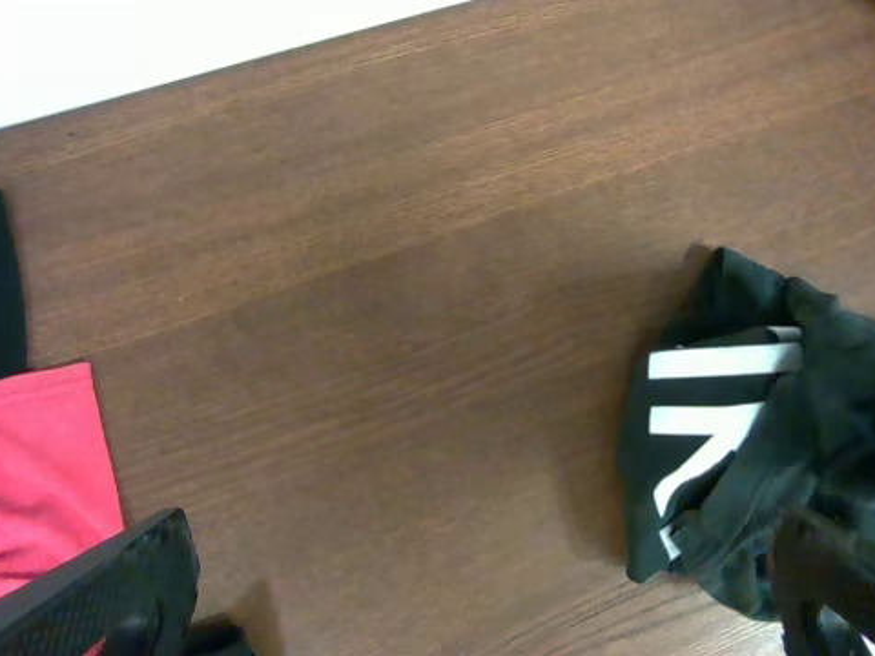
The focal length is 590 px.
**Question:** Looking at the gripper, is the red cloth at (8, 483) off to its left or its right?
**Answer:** left

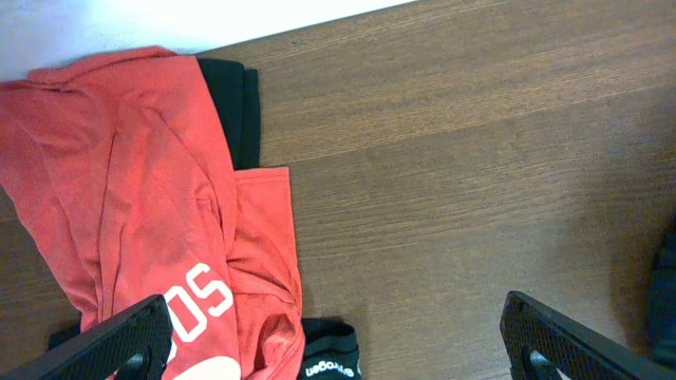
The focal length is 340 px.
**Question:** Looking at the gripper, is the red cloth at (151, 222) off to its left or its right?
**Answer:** left

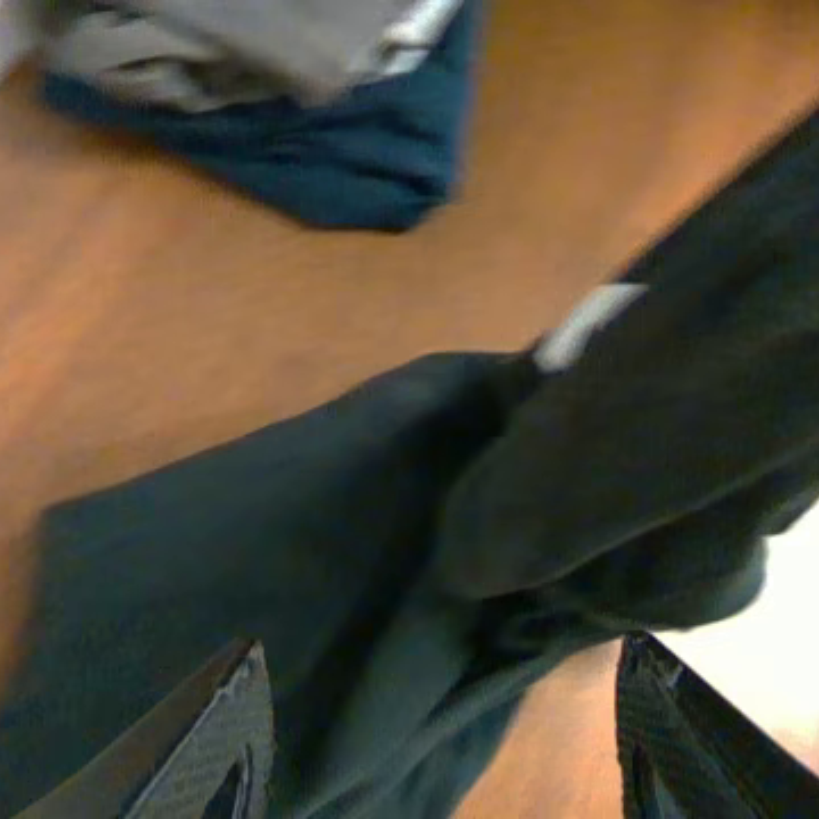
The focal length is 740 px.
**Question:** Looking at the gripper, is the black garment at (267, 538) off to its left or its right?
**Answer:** left

